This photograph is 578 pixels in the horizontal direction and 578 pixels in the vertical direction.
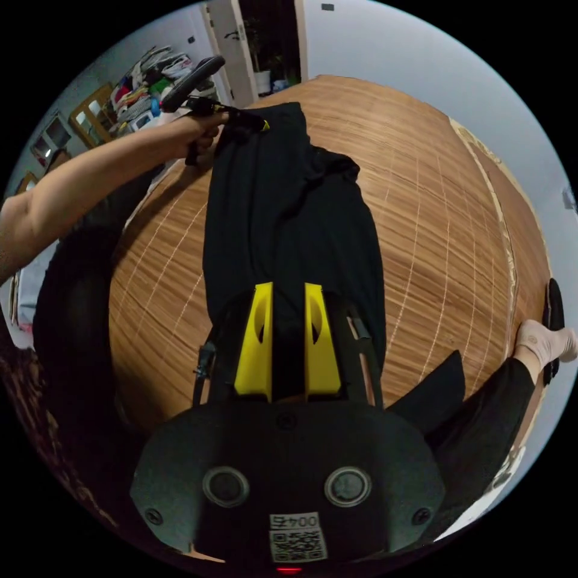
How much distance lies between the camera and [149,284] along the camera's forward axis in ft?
0.780

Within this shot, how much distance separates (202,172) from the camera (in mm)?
283

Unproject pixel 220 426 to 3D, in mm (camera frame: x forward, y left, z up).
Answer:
(42, 23, -43)

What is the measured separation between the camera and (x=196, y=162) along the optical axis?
0.291 m

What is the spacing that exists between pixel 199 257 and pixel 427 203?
1.461ft

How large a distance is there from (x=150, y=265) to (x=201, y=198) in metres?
0.157

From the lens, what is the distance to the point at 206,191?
26.9cm

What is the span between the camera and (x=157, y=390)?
0.201 meters

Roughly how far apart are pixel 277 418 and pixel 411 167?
1.653 feet

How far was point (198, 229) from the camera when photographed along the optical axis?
0.251m

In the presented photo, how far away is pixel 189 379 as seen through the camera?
20.4cm

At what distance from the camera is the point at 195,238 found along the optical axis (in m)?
0.248

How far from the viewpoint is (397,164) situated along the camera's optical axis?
0.272 meters

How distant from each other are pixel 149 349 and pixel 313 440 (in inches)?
11.93

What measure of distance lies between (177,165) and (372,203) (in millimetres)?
476

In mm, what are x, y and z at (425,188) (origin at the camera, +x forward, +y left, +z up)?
(255, -301, 234)

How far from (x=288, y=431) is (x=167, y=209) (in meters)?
0.406

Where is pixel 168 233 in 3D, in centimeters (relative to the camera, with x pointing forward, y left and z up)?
(25.6, 22.9, 11.5)
